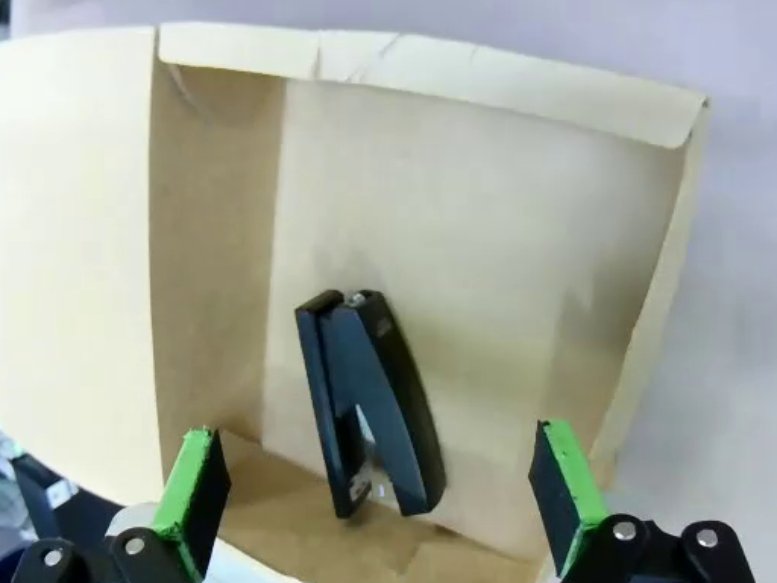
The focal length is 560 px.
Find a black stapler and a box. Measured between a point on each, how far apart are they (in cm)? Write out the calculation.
Black stapler: pixel (371, 404), depth ~ 25.9 cm
Box: pixel (46, 230), depth ~ 23.5 cm
Offset in the image plane ~ 17.4 cm
Depth offset = 25.9 - 23.5 = 2.4 cm
Distance = sqrt(offset in the image plane**2 + depth offset**2) = sqrt(17.4**2 + 2.4**2) = 17.6 cm
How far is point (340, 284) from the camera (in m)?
0.275
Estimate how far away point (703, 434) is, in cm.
20.8
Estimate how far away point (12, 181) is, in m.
0.237
